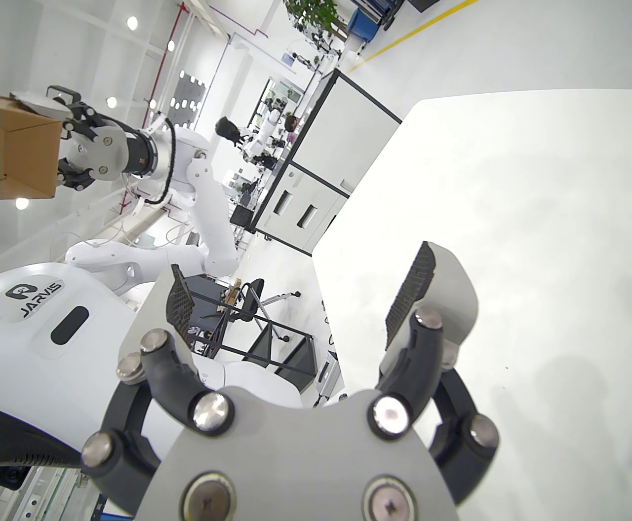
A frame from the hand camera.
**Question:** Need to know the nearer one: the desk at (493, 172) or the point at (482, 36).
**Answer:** The desk at (493, 172).

